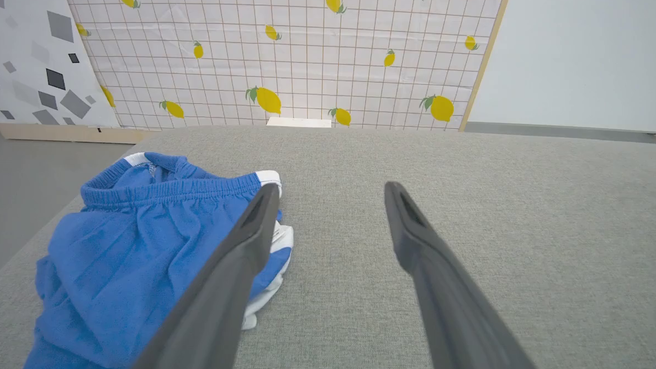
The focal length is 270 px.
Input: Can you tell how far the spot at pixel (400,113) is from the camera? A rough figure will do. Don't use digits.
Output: Ninety-one centimetres
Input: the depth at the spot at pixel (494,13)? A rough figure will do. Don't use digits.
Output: Seventy-two centimetres
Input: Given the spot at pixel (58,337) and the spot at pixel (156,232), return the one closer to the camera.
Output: The spot at pixel (58,337)
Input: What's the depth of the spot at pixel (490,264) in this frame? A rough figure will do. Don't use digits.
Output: Twenty-three centimetres
